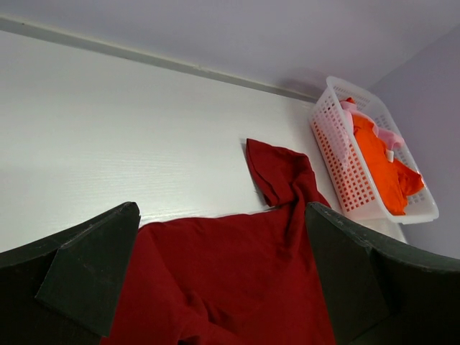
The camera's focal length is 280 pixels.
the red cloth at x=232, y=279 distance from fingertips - 10.1 inches.
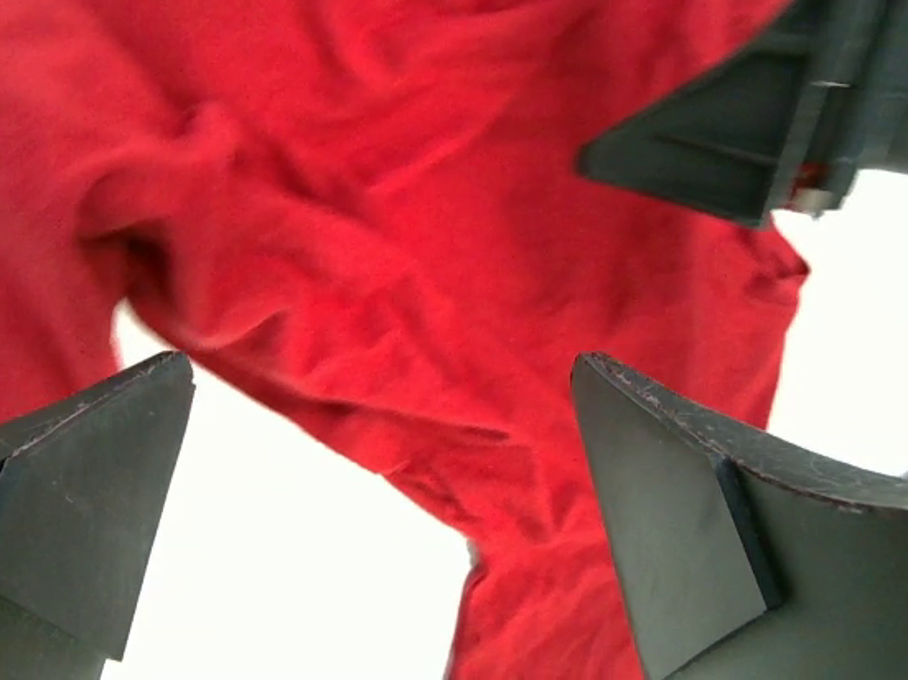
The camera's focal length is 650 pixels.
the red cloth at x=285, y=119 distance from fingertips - 5.1 inches.
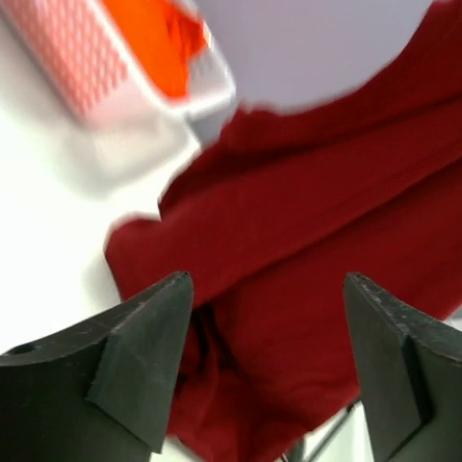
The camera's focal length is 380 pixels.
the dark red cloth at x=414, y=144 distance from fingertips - 6.7 inches.
